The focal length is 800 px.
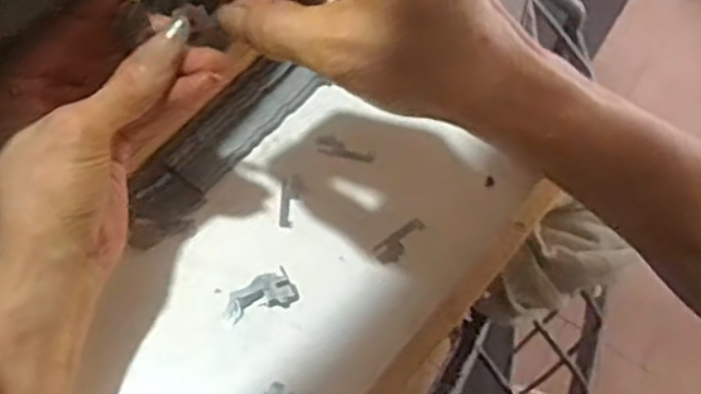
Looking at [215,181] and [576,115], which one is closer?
[576,115]

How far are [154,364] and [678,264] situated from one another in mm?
253

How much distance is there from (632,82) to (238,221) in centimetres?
188.0

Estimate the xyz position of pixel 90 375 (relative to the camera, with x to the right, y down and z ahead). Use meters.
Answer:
(-0.131, 0.091, 0.392)

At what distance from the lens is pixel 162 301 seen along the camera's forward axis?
0.419m

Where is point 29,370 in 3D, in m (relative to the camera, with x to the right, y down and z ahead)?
(-0.133, 0.072, 0.320)

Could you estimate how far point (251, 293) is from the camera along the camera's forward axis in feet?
1.387

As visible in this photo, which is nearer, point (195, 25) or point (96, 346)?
point (195, 25)

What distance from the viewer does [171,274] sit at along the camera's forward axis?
16.77 inches

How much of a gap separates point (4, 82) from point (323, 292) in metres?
0.195

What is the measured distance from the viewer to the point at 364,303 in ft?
1.421

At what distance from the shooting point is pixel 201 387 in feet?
1.331

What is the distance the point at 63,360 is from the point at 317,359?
137 mm

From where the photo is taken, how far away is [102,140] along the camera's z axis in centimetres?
33.4

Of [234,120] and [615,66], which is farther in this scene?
[615,66]

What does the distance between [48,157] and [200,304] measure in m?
0.133

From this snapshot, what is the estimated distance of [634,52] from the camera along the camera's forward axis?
84.83 inches

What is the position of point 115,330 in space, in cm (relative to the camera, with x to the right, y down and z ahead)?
(-12.3, 7.0, 40.7)

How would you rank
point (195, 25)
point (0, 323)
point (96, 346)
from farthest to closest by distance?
point (96, 346) > point (195, 25) > point (0, 323)

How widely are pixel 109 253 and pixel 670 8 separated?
214.1 cm

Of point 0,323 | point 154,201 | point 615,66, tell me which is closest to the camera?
point 0,323

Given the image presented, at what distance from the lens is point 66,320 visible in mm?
333

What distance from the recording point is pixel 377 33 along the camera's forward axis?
1.004 feet
